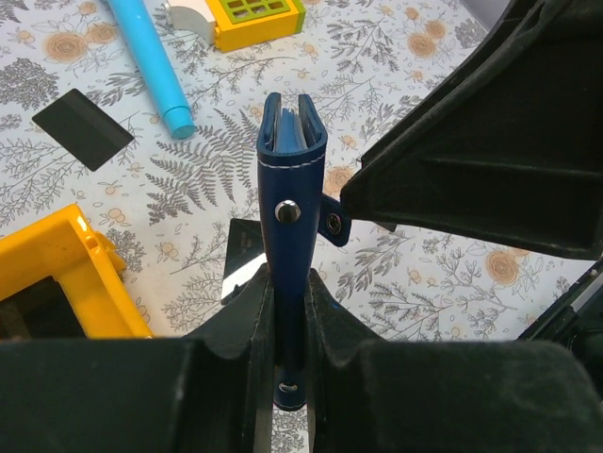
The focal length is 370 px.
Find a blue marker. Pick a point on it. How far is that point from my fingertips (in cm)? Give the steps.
Where the fingertips would meet: pixel (289, 274), depth ≈ 14.9 cm
Blue marker: pixel (138, 32), depth ≈ 37.5 cm
Ahead = object depth - fingertip depth = 37.5 - 14.9 = 22.6 cm
Right of the fingertips ≈ -15.8 cm
Down from the fingertips ≈ -22.0 cm
Total distance = sqrt(ahead^2 + right^2 + down^2) = sqrt(22.6^2 + (-15.8)^2 + (-22.0)^2) = 35.3 cm
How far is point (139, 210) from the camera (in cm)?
35.1
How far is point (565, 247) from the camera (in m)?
0.11
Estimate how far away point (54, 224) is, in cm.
25.9
